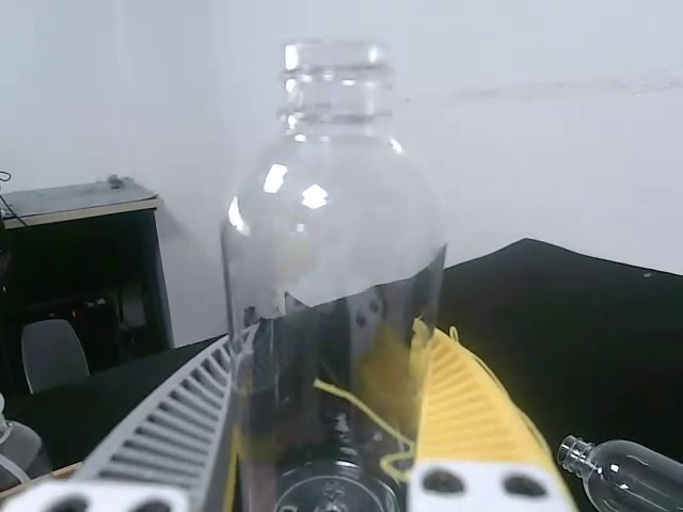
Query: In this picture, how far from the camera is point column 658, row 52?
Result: About 13.6 in.
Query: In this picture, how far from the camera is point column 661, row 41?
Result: About 13.5 in.
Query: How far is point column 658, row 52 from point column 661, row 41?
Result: About 0.3 in, straight-line.
